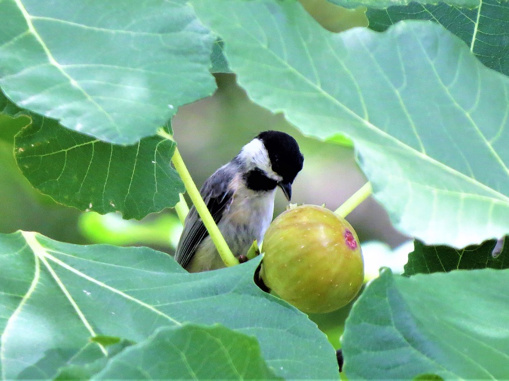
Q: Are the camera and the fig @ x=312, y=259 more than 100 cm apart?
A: No
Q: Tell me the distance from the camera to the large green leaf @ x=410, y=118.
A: 33.8 cm
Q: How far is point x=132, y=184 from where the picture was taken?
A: 47.2 cm
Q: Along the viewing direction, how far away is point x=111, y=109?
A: 32.9 cm
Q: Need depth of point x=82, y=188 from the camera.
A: 47.4 cm
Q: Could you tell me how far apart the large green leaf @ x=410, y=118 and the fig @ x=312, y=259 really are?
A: 9.8 cm
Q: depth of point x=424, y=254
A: 45.3 cm
